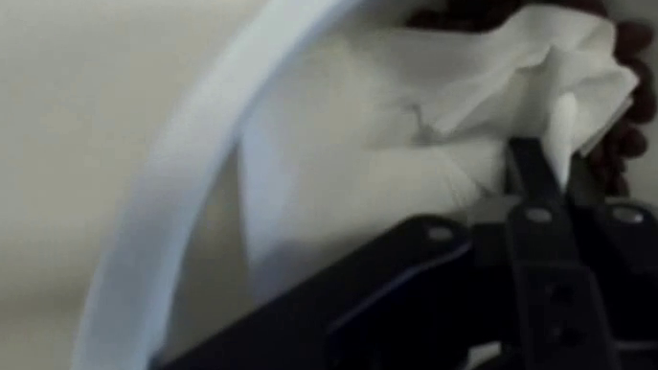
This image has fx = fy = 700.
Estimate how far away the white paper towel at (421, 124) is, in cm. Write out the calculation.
Physical size ≈ 4.6 cm
Edges: (385, 29), (455, 211)
Size in pixels = √((455 − 385)² + (211 − 29)²) = 195 px
Distance from the camera = focal length × physical size ÷ size in pixels = 700 × 4.6 ÷ 195 = 16.5 cm
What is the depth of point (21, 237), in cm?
14.7
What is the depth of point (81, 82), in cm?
14.0
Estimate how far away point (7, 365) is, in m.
0.155
